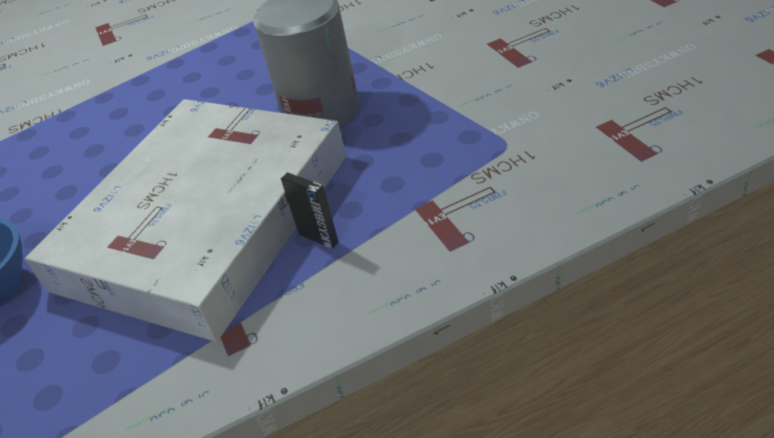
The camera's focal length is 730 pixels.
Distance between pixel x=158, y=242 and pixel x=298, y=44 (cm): 19.8
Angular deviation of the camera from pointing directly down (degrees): 47
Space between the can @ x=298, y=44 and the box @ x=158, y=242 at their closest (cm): 1.7
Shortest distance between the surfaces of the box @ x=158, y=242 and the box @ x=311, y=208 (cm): 0.5
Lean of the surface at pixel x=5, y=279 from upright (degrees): 22
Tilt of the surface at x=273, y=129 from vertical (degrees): 90
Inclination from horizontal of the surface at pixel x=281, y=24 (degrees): 3
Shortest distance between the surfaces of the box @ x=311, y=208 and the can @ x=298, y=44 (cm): 11.9
